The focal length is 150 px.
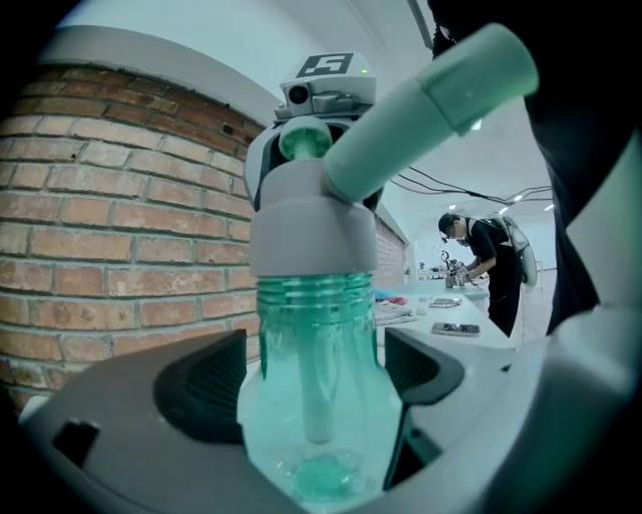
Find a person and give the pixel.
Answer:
[483, 262]

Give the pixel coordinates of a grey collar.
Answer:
[300, 226]

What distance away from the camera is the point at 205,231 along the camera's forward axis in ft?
0.903

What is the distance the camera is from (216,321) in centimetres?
27.1

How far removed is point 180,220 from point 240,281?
18.6cm

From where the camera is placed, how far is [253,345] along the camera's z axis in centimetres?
32.7

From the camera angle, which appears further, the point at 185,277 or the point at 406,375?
the point at 185,277

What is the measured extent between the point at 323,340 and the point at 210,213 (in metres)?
0.350

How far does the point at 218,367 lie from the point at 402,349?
0.110m

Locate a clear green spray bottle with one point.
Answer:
(322, 402)

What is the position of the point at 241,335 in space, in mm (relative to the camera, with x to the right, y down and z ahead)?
(-55, 56, 94)

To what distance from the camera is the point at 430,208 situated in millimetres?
2777

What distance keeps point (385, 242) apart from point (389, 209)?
1.370 ft

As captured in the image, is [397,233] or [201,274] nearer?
[201,274]

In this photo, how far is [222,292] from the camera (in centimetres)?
29.3

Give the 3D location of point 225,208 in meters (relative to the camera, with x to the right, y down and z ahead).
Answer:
(-0.221, -0.115, 0.315)

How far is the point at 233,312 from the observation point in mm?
304

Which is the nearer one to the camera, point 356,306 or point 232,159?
point 356,306

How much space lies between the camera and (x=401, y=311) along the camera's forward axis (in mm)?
574

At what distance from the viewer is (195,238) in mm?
258
